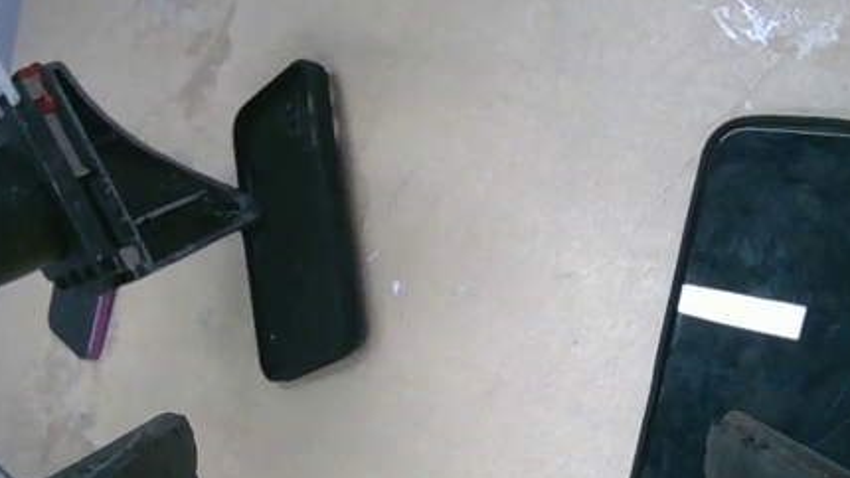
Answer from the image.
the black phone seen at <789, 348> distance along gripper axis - 8.1 centimetres.
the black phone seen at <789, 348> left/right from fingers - 10.3 centimetres right.
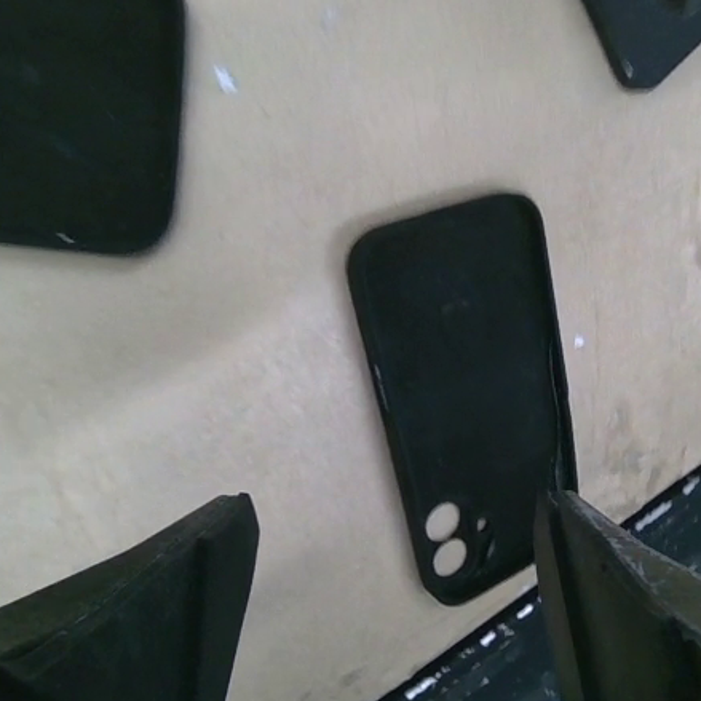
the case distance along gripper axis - 9.6 centimetres.
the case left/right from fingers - 2.0 centimetres right.
